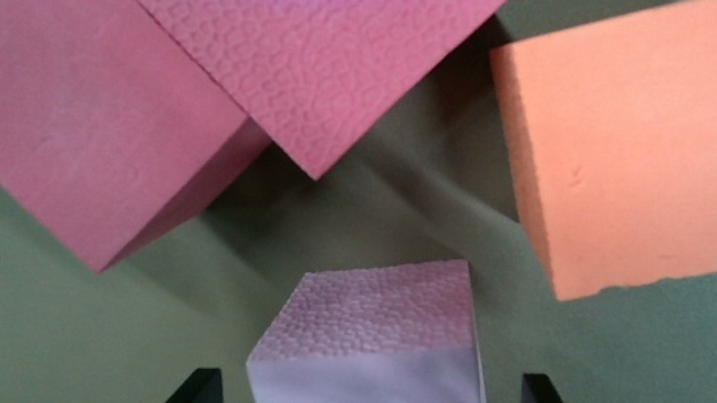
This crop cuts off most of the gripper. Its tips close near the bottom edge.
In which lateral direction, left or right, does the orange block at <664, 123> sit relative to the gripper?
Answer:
right
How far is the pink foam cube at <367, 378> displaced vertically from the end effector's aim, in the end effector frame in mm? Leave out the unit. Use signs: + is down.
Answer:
-23
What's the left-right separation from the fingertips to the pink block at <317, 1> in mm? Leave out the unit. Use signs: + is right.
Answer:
-8
